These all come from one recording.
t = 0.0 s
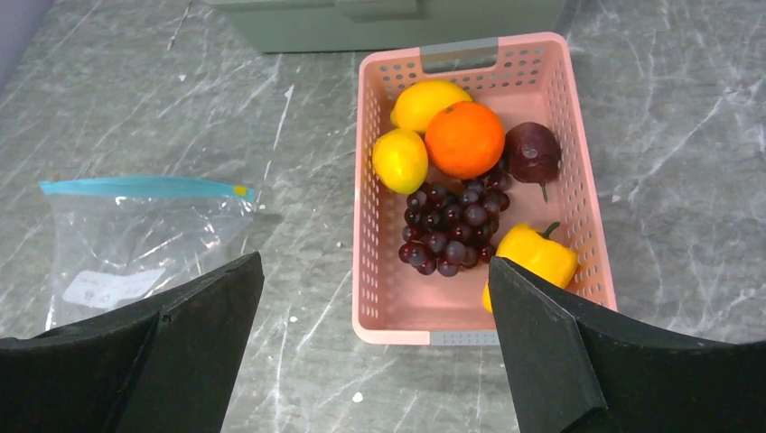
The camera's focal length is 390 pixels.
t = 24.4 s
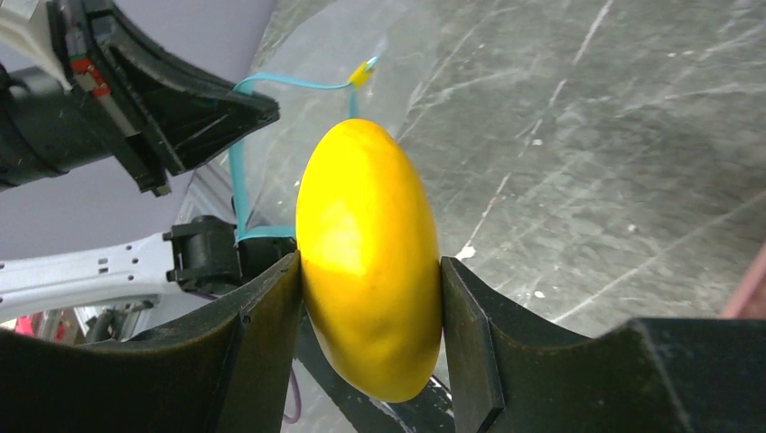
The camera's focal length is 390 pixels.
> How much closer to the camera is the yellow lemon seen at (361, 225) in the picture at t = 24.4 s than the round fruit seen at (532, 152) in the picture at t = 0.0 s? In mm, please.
256 millimeters.
